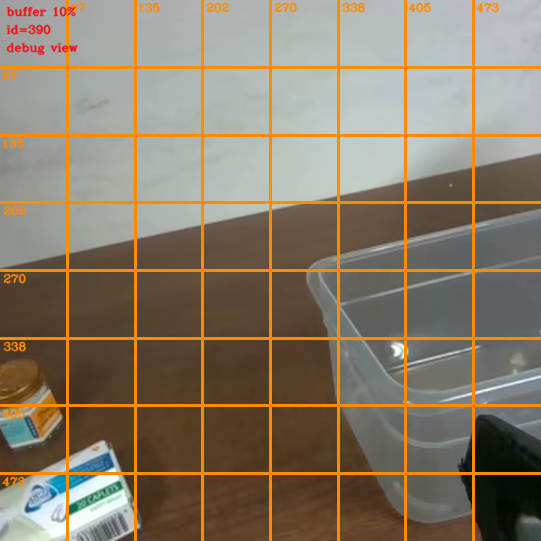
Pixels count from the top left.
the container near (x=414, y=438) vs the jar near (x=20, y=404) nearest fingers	the container
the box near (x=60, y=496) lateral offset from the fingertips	left 9 centimeters
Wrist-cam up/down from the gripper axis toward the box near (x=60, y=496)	down
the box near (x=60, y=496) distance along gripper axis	11 centimeters
